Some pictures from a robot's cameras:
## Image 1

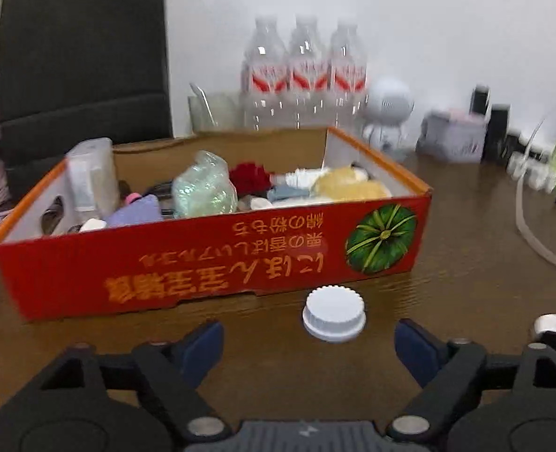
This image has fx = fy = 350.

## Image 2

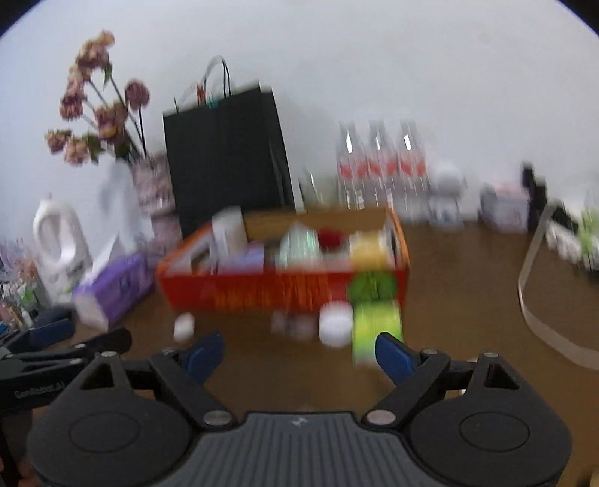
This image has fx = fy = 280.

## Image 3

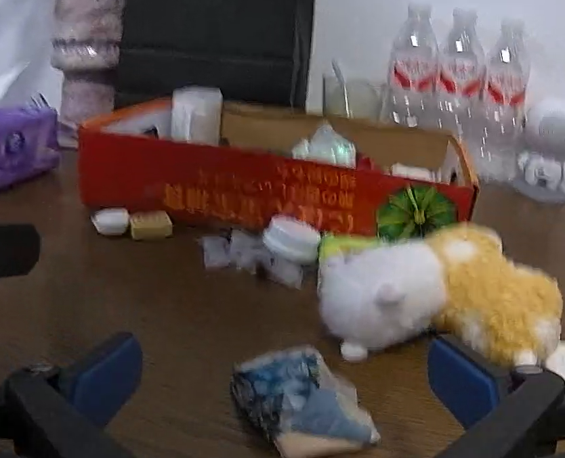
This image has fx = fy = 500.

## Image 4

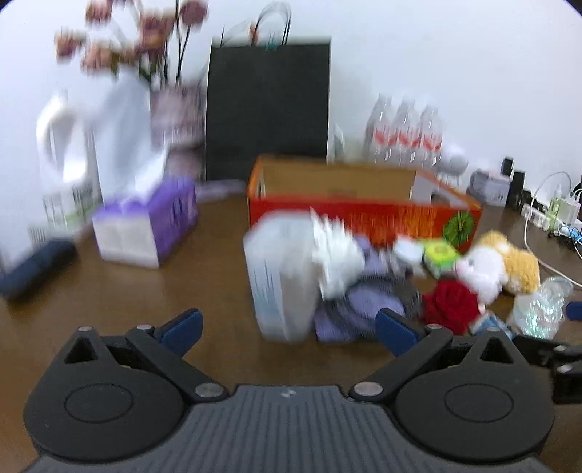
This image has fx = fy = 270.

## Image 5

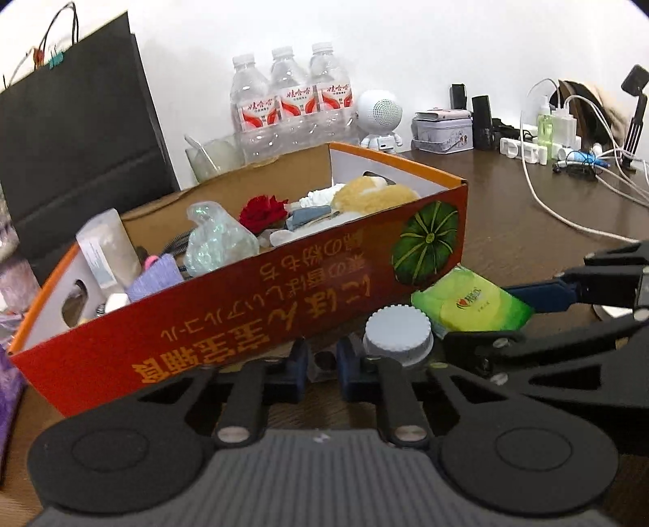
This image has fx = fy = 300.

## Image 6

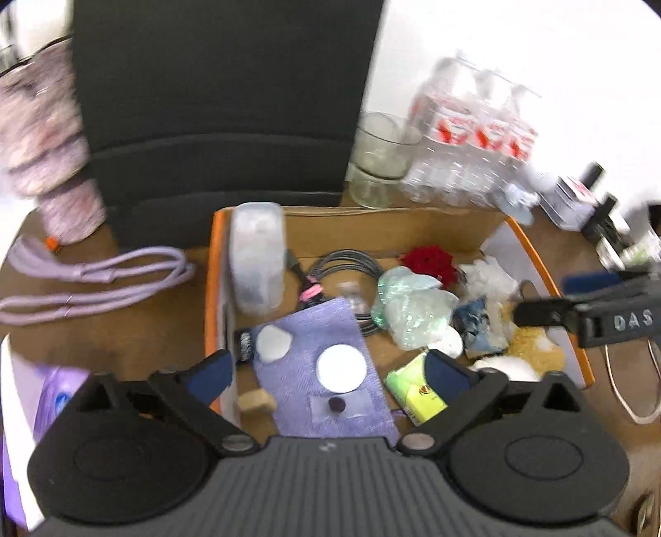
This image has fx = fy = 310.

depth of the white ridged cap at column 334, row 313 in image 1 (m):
0.215
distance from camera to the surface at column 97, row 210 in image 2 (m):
0.808
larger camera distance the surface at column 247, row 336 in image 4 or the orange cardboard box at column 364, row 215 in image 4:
orange cardboard box at column 364, row 215 in image 4
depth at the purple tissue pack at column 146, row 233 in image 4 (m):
0.277
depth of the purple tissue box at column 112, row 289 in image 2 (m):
0.371
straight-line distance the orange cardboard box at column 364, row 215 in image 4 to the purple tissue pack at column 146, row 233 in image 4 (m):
0.256
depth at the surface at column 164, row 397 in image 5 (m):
0.074
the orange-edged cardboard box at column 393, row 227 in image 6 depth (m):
0.307
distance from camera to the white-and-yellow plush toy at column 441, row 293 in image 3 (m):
0.258
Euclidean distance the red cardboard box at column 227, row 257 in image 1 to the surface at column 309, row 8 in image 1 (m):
0.452
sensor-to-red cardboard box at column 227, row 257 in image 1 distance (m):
0.225
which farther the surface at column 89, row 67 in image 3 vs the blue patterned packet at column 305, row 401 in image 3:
surface at column 89, row 67 in image 3
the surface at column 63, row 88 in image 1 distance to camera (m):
0.365
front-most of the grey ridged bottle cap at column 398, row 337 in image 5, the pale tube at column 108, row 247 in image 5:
grey ridged bottle cap
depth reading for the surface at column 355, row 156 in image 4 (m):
0.620
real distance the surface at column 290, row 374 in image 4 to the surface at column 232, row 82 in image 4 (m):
0.525
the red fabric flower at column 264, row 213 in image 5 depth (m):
0.310
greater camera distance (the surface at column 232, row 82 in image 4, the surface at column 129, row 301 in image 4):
surface at column 232, row 82 in image 4
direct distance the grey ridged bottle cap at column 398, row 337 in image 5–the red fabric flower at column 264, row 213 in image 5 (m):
0.208
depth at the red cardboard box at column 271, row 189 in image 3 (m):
0.375
